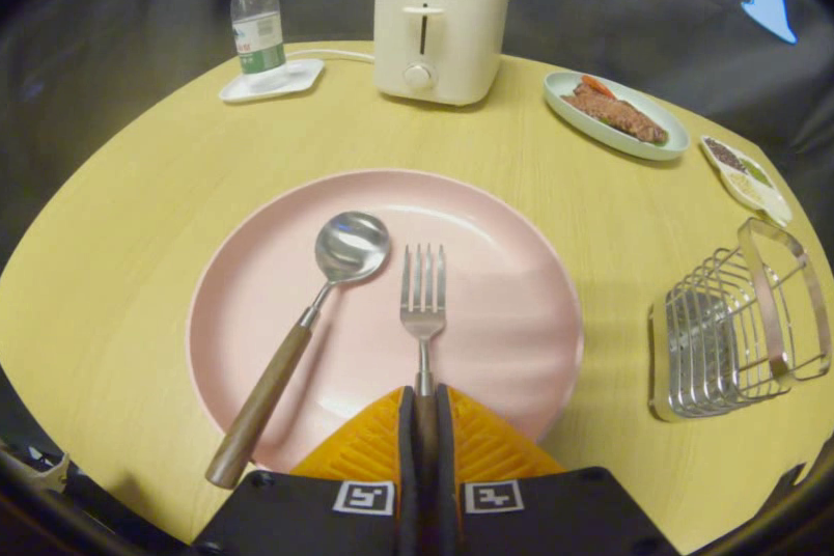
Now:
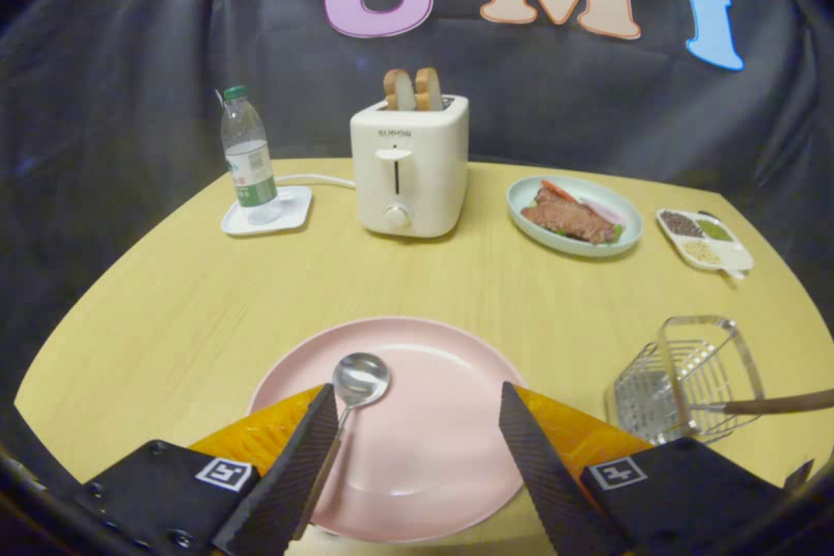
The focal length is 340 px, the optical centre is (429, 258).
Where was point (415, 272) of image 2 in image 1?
[434, 137]
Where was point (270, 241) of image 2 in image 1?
[270, 105]
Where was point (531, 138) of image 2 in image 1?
[572, 43]
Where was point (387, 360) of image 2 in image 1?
[389, 224]
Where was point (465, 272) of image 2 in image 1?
[492, 144]
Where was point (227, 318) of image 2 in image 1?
[207, 182]
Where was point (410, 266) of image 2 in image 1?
[428, 131]
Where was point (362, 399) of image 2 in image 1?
[350, 274]
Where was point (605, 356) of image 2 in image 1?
[648, 260]
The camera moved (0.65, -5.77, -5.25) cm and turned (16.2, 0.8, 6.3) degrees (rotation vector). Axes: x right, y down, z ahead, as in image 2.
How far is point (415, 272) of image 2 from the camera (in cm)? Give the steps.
Same point in image 1: (434, 137)
Lens distortion: too large to triangulate
Depth ≈ 37.6 cm
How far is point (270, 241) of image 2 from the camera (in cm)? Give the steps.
Same point in image 1: (270, 105)
Lens distortion: too large to triangulate
Depth ≈ 42.9 cm
